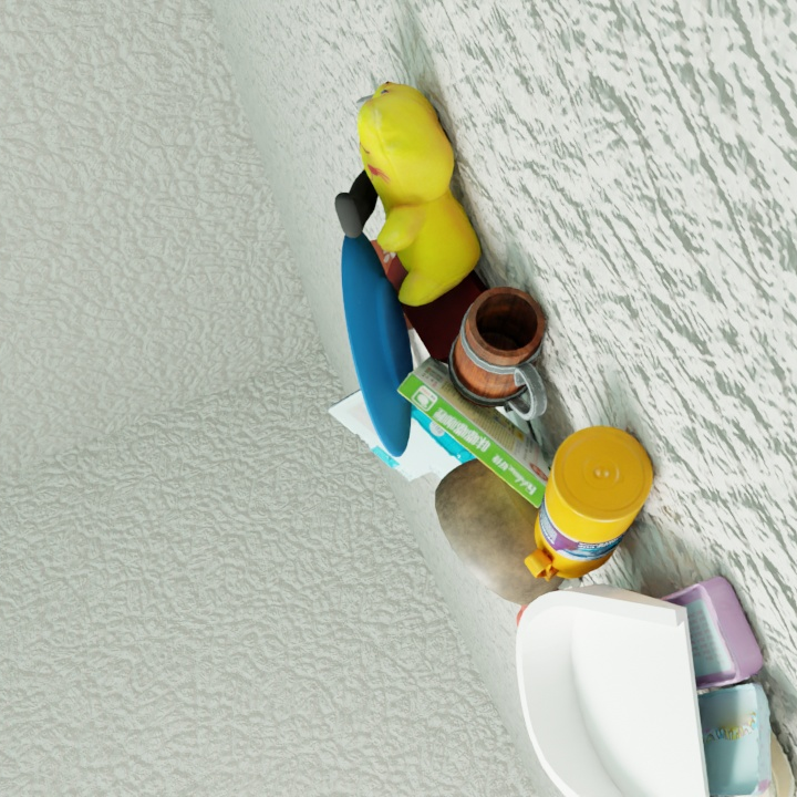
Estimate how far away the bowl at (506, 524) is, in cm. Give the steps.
Endpoints: (448, 472), (555, 590)
True span ~ 16.1 cm
Span in the image = sqrt((555 - 448)**2 + (590 - 472)**2) = 159 px
Focal length ~ 1020 px
Distance from the camera = focal length * true span / span in the image = 1020 * 16.1 / 159 = 103.3 cm
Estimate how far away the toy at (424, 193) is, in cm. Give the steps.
Endpoints: (383, 83), (442, 295)
True span ~ 20.5 cm
Span in the image = sqrt((442 - 383)**2 + (295 - 83)**2) = 220 px
Distance from the camera = focal length * true span / span in the image = 1020 * 20.5 / 220 = 95.0 cm
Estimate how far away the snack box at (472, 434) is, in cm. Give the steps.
Endpoints: (412, 371), (546, 484)
True span ~ 16.8 cm
Span in the image = sqrt((546 - 412)**2 + (484 - 371)**2) = 175 px
Distance from the camera = focal length * true span / span in the image = 1020 * 16.8 / 175 = 97.9 cm
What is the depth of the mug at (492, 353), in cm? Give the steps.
Endpoints: (506, 287), (506, 411)
True span ~ 11.1 cm
Span in the image = 411 - 287 = 124 px
Distance from the camera = focal length * true span / span in the image = 1020 * 11.1 / 124 = 91.3 cm
